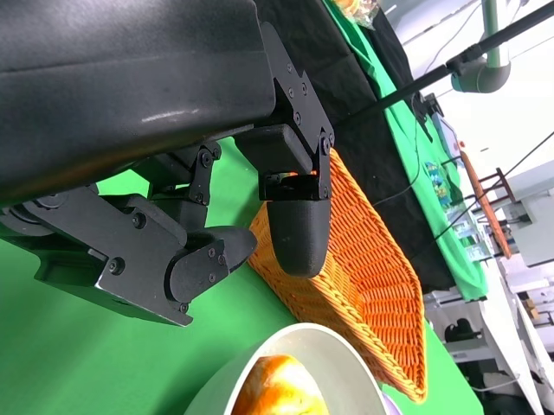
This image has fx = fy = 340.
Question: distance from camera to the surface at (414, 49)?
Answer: 146.5 cm.

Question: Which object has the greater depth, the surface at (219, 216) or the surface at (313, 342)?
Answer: The surface at (219, 216).

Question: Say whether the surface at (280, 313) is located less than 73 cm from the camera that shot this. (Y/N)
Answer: Y.

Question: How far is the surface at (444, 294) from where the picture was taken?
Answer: 102.0 cm.

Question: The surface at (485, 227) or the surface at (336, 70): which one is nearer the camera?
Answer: The surface at (336, 70).

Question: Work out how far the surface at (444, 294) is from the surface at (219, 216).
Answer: 91.1 cm.

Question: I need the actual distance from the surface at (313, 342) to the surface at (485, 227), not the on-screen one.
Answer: 92.4 cm.

